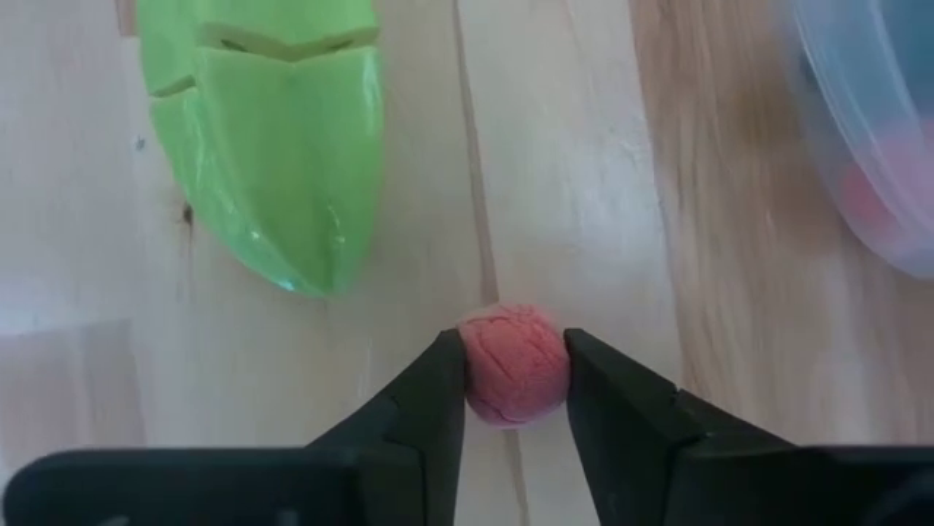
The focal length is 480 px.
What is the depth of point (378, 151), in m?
0.090
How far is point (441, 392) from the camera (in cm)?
7.4
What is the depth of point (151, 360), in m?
0.121
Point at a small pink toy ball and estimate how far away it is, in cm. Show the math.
Position in the image: (514, 364)
Endpoints: (507, 304), (525, 423)
Size in the image = sqrt((525 - 507)**2 + (423 - 304)**2) = 120 px
Actual size ~ 2.5 cm
Distance from the camera = focal length * actual size / size in the image = 480 * 2.5 / 120 = 10.0 cm
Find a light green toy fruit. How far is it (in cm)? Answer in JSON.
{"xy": [270, 132], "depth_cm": 8.3}
